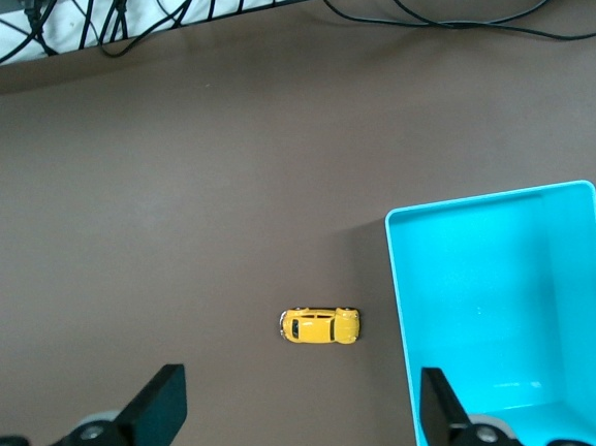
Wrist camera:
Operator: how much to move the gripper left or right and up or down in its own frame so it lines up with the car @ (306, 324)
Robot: 2.2 centimeters left, 10.9 centimeters down
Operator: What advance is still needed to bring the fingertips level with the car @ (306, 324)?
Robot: 36.4 centimeters
